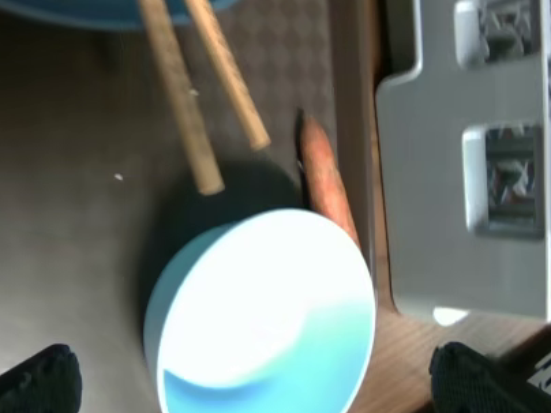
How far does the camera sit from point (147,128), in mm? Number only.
201

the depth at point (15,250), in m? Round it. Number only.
0.17

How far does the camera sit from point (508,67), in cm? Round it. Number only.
23

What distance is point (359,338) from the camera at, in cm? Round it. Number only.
24

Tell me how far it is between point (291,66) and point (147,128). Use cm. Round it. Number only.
9

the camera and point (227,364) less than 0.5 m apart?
yes

